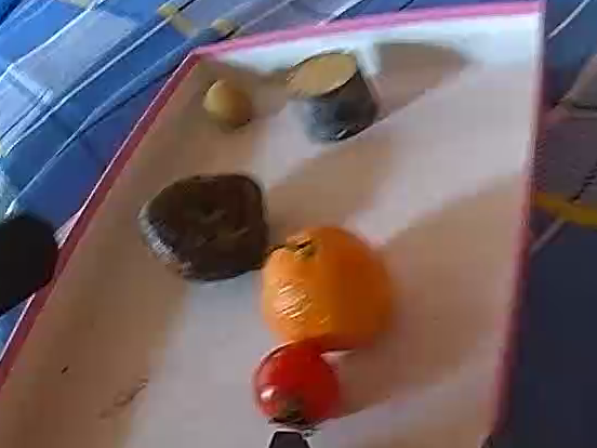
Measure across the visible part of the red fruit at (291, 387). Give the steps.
True span ≈ 2.5 cm
Edge pixels: (254, 394), (338, 379)
Span in pixels = √((338 − 254)² + (394 − 379)²) = 85 px
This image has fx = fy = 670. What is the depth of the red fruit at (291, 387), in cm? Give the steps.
Distance from the camera = focal length × true span / span in pixels = 670 × 2.5 / 85 = 19.7 cm
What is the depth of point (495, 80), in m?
0.283
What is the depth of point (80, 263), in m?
0.265
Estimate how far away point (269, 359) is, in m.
0.196
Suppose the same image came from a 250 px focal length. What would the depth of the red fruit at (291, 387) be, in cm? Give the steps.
Distance from the camera = focal length × true span / span in pixels = 250 × 2.5 / 85 = 7.4 cm
